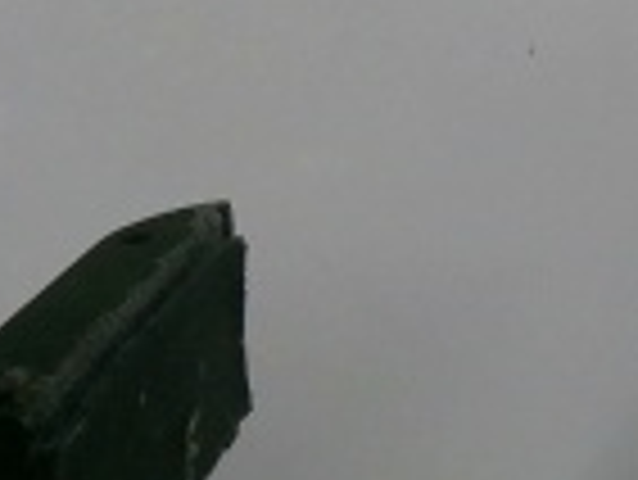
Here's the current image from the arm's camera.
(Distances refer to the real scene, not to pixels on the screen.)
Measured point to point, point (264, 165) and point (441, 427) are 70 millimeters apart.
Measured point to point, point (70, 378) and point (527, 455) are 115 millimeters apart.
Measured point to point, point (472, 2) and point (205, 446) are 188 millimeters apart.
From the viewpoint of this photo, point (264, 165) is 213 millimeters away.
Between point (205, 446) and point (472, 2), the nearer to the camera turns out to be point (205, 446).
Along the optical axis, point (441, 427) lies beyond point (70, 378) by 103 millimeters.
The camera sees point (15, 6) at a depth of 244 millimeters.
